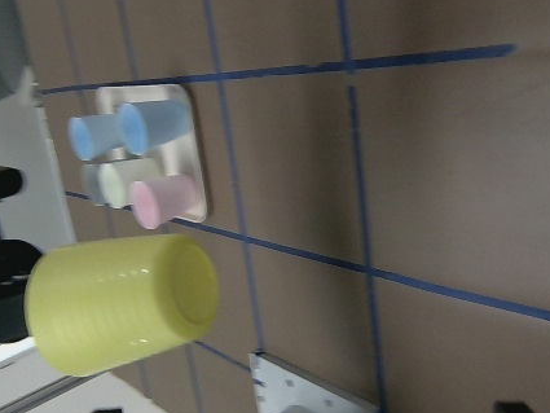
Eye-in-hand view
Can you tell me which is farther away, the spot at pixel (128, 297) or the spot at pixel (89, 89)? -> spot at pixel (89, 89)
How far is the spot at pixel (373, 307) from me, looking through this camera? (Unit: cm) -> 72.6
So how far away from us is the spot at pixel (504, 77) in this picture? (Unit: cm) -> 51.5
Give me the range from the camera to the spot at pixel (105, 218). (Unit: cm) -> 127.9
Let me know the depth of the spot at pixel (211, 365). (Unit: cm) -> 110.1
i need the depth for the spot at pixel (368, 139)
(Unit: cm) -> 65.0
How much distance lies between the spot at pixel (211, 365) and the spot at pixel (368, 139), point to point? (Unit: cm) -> 61.8
